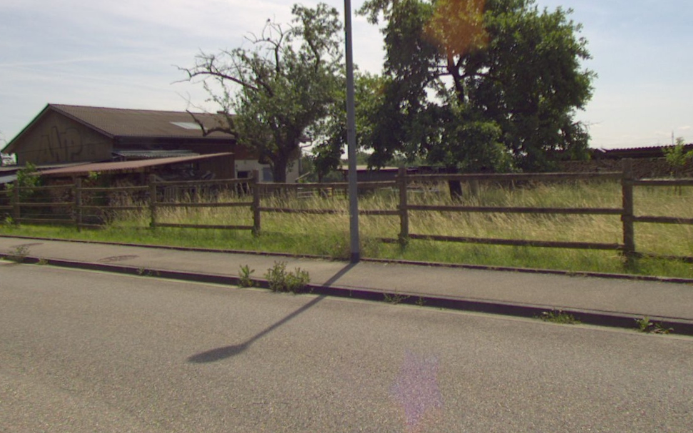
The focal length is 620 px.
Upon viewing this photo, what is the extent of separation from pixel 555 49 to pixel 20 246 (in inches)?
609

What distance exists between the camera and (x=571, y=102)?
62.3 ft

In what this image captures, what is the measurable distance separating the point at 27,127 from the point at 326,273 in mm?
39558

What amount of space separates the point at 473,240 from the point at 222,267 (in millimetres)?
4306

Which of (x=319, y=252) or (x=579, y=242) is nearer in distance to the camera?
(x=579, y=242)

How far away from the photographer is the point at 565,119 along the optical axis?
1810 centimetres

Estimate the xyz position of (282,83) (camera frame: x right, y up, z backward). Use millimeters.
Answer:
(-2693, 5483, -26132)

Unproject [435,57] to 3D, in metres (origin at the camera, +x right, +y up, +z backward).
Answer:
(2.85, 4.95, -19.64)

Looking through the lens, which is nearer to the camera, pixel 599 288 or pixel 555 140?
pixel 599 288

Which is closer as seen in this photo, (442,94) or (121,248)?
(121,248)

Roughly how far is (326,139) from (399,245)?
39.1ft

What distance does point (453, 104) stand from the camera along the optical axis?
19.1 metres

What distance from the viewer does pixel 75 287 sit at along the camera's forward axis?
10211 mm

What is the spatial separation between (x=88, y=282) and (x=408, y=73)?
12.1 m

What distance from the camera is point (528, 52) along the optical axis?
18666 millimetres

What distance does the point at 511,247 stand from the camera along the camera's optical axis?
32.5 feet

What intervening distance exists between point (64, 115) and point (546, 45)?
3067 centimetres

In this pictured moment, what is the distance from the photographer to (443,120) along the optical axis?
18.3 meters

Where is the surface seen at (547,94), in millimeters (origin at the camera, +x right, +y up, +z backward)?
(6665, 3934, -20243)

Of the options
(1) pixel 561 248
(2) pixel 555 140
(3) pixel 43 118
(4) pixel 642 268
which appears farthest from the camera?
(3) pixel 43 118

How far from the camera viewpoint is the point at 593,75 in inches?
774

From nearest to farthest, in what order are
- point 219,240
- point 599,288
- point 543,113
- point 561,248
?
point 599,288 → point 561,248 → point 219,240 → point 543,113

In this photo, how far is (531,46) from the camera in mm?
18818
